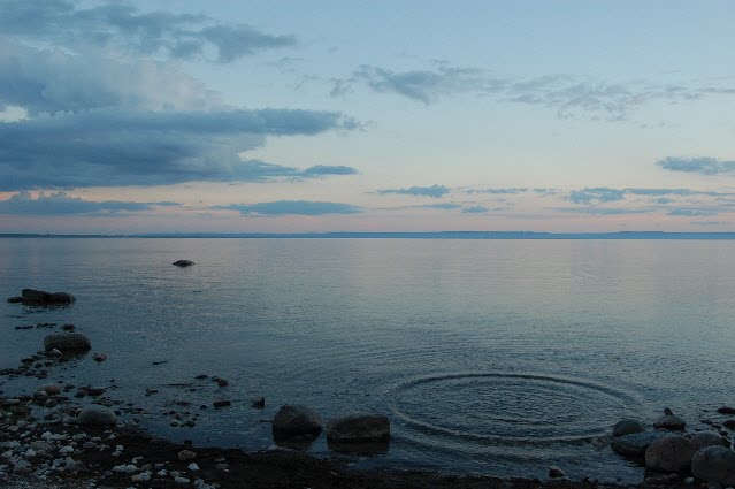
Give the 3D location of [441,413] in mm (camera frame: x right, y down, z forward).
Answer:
(2913, 6690, 24188)

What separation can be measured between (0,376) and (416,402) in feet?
65.9

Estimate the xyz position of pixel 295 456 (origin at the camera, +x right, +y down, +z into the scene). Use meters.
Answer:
(-2.28, 6.65, 19.22)

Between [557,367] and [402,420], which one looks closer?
[402,420]

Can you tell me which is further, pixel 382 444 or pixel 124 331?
pixel 124 331

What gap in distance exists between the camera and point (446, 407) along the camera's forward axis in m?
24.9

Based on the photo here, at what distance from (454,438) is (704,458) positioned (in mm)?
7700

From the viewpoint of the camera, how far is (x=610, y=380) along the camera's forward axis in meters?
29.8

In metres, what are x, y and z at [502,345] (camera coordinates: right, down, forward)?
(8.41, 6.32, 38.19)

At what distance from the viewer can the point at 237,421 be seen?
75.4ft

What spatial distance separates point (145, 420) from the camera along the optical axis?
897 inches

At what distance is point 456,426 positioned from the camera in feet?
74.3

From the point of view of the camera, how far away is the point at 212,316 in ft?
168

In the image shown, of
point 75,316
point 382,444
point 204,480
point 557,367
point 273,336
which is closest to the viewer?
point 204,480

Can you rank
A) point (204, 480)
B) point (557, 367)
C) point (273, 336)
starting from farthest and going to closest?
point (273, 336) → point (557, 367) → point (204, 480)

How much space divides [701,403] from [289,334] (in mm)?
25360

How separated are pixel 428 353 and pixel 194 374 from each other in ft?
43.0

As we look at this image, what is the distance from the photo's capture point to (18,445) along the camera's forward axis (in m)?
18.6

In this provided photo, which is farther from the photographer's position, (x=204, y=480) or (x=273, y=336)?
(x=273, y=336)

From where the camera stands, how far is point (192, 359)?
34.2m

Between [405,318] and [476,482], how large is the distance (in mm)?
32276

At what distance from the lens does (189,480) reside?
16.4m

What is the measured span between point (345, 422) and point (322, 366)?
1117cm
